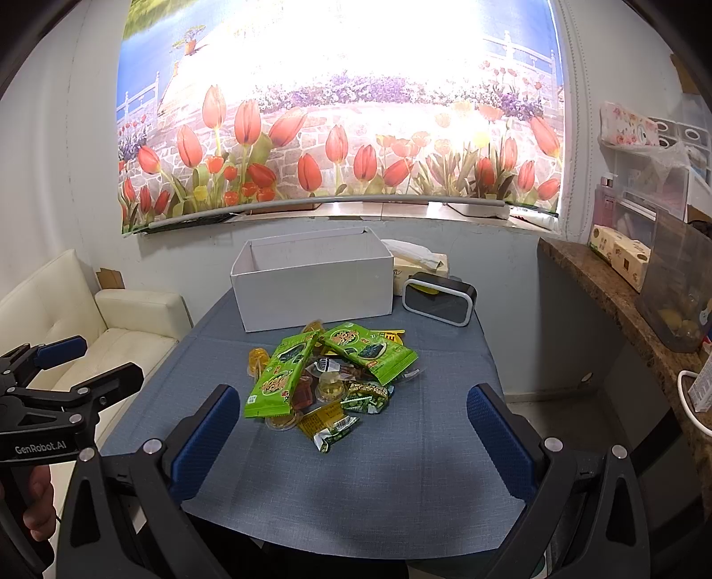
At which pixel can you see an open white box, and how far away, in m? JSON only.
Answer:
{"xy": [311, 285], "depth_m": 0.466}

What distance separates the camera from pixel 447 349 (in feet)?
1.422

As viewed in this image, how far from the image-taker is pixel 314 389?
0.373 m

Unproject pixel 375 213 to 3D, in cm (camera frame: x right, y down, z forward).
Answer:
(6.7, -25.8, 71.7)

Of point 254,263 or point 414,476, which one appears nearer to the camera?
point 414,476

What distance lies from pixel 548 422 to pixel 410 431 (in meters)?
1.016

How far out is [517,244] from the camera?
2.165ft

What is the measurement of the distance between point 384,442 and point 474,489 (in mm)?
124

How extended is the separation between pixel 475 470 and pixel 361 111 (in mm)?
732

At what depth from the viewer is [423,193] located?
0.654 m

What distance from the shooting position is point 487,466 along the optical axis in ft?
0.825

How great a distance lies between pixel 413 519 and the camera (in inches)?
8.29

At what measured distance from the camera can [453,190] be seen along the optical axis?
2.111 ft

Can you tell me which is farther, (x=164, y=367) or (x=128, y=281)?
(x=128, y=281)

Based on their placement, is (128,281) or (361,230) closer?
(361,230)

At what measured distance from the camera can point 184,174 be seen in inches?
24.89

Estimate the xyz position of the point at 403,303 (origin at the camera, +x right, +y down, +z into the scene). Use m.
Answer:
(0.104, -0.009, 0.535)

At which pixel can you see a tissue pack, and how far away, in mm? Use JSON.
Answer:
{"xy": [413, 268], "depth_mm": 541}

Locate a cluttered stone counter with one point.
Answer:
[623,289]

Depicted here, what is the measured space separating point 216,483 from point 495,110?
0.924m
